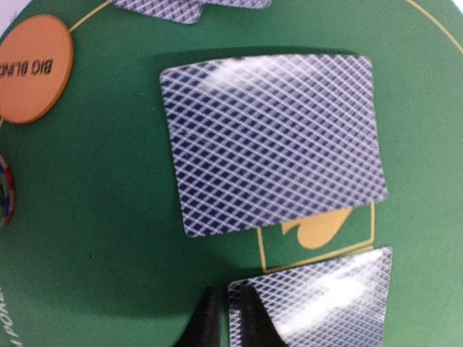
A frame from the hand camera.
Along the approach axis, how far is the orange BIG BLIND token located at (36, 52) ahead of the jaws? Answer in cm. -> Close to 2.5 centimeters.
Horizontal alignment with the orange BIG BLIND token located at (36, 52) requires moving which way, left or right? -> Easy: left.
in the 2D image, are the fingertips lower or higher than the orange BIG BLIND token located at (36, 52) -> The fingertips are lower in the 2D image.
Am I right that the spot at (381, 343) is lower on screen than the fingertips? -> Yes.
